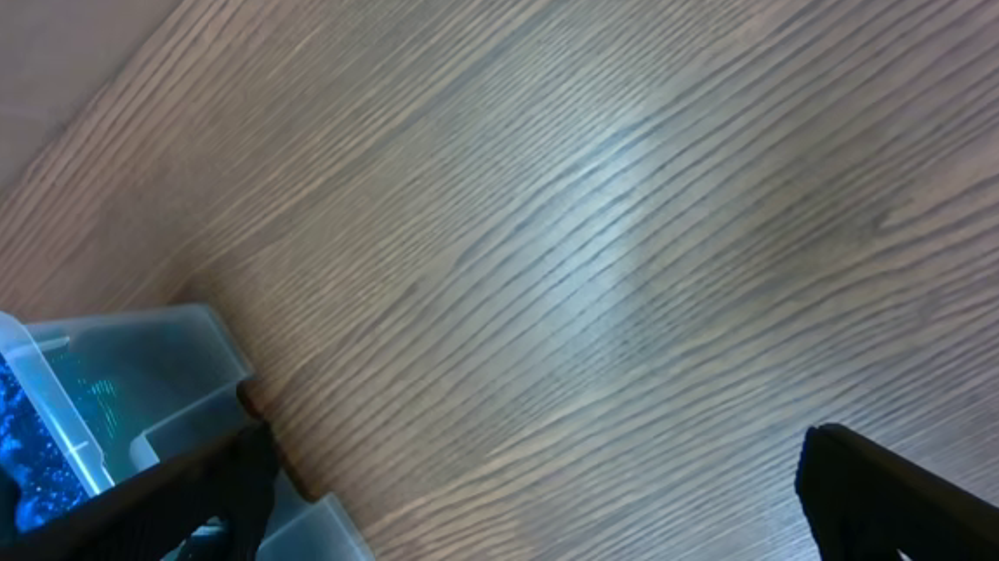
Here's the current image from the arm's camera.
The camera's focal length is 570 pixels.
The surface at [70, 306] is 0.000m above the table.
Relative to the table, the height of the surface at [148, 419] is 0.088m.
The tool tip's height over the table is 0.251m.
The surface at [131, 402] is 0.092m above the table.
